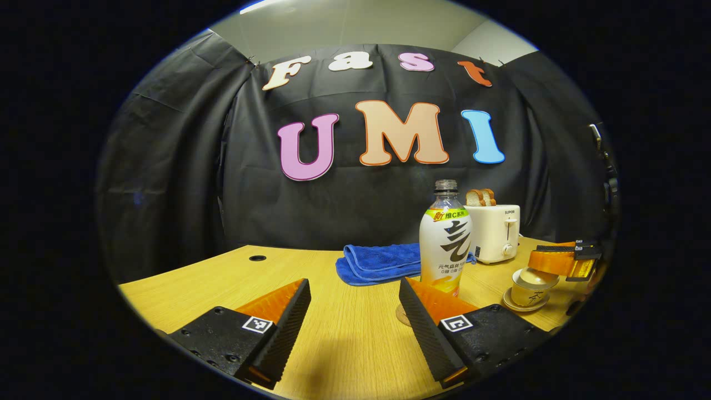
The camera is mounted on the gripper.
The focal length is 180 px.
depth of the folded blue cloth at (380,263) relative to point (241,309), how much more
35.3 centimetres.
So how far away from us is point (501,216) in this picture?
36.1 centimetres.
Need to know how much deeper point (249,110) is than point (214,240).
14.8 centimetres.
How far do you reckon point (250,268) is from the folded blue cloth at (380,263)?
36.1 centimetres.
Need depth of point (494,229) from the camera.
37.0 centimetres.
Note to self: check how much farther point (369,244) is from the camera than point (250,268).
32.9 centimetres.
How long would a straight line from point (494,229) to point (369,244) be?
49.5 centimetres.
